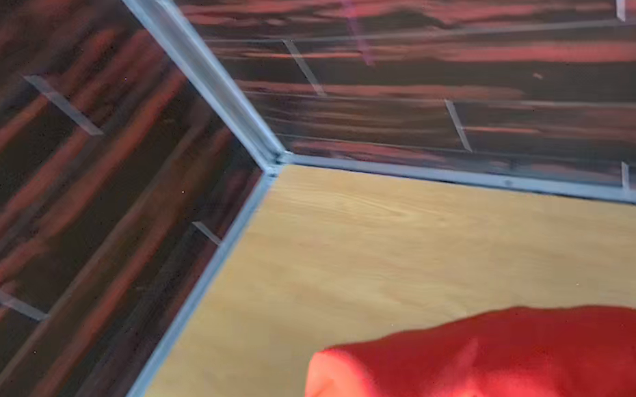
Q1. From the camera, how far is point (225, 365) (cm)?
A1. ~75.0 cm

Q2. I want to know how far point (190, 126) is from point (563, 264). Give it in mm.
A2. ~670 mm

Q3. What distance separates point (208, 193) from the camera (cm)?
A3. ~93.7 cm

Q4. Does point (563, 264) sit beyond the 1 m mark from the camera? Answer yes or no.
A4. no

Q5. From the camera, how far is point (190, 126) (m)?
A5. ~0.890 m

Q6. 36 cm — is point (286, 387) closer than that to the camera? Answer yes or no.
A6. no

